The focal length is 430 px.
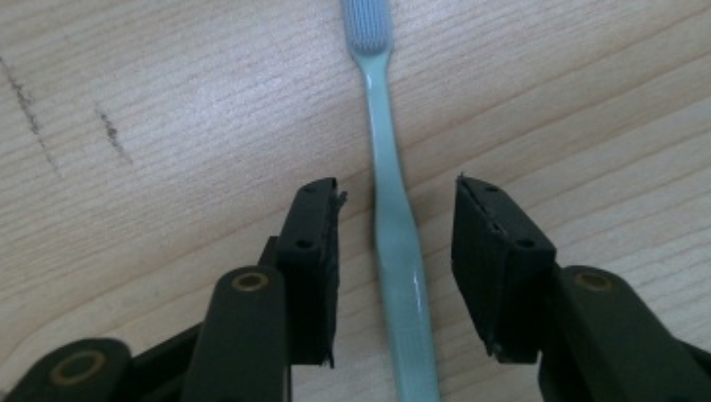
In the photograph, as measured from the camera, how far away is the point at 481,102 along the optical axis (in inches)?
4.61

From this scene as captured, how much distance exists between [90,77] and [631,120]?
0.153 metres

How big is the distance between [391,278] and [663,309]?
3.19 inches

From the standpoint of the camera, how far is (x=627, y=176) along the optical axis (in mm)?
119

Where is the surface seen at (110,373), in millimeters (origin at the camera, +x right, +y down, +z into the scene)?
(-31, 22, 54)

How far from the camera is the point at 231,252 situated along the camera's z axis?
12.8 centimetres

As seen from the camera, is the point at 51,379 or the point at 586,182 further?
the point at 586,182

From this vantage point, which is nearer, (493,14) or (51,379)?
(51,379)

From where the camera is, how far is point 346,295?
0.423 ft

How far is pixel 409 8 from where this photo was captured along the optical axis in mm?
113

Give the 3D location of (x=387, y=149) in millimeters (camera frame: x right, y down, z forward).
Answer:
(9, -14, 118)

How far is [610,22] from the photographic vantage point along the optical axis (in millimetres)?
112

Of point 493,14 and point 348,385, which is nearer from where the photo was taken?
point 493,14

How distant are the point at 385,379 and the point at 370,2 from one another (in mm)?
110

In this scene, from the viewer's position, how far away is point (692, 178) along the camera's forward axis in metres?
0.118

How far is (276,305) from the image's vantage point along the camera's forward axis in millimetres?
65

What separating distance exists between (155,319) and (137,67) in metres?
0.076

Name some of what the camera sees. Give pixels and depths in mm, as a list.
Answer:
- pale green toothbrush (389, 209): 120 mm
- wooden table (135, 73): 119 mm
